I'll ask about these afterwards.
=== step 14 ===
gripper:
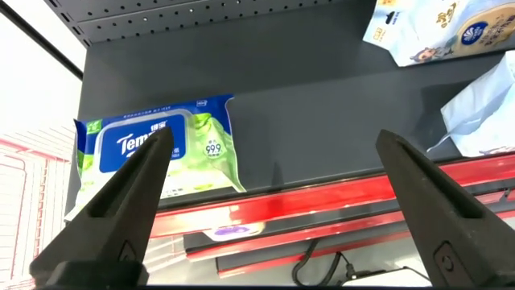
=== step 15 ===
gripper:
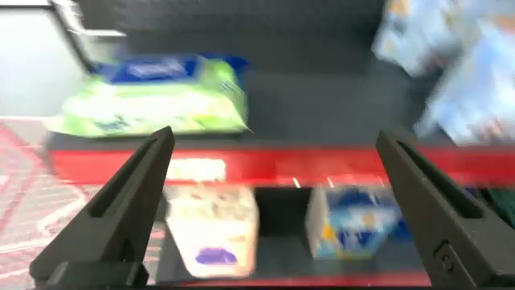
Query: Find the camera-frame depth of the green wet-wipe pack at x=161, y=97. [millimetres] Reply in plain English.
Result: The estimated depth of the green wet-wipe pack at x=161, y=97 from the camera is 256 millimeters.
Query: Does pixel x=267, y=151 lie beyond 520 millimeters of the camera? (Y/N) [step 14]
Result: N
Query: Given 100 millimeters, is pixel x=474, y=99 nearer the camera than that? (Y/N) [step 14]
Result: N
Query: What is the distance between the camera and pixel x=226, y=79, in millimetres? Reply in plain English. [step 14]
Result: The range from the camera to pixel x=226, y=79 is 384 millimeters.
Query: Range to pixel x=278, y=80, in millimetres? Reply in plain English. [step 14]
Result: The picture puts pixel x=278, y=80 at a depth of 376 millimeters.
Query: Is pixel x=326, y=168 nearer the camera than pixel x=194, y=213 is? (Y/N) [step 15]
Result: Y
